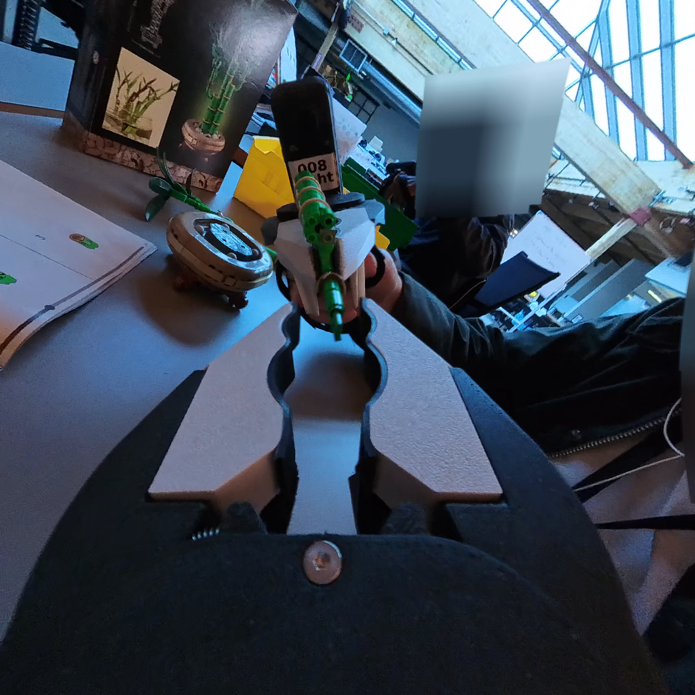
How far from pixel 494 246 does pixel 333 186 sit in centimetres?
99.5

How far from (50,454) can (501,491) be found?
0.196 m

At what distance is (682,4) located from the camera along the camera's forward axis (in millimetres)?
4182

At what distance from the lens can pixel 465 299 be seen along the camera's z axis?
1288 millimetres

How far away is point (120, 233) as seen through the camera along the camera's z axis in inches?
11.74

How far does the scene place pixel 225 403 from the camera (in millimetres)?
83

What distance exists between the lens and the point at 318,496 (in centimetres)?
23.8

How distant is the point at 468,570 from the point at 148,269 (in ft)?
1.080

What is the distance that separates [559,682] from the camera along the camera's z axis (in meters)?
0.043

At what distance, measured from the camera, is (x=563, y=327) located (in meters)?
0.432

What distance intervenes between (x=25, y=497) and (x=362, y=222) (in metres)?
0.216

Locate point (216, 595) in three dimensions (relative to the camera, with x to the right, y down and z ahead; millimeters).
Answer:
(-19, 35, 48)

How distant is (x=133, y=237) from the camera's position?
0.306 metres

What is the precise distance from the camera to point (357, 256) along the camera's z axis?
0.571 feet

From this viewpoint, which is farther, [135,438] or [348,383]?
[348,383]

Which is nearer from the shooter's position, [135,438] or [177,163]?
[135,438]

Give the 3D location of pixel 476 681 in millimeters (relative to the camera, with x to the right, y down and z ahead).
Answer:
(15, 40, 42)

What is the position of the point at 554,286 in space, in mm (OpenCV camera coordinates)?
(2361, -737, 3843)

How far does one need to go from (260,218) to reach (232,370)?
1.766 ft

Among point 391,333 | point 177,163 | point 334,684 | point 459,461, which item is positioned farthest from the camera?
point 177,163

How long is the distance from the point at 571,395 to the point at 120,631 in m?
0.431

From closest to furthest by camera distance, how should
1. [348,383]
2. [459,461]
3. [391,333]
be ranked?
[459,461] < [391,333] < [348,383]

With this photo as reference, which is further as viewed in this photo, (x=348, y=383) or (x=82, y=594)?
(x=348, y=383)
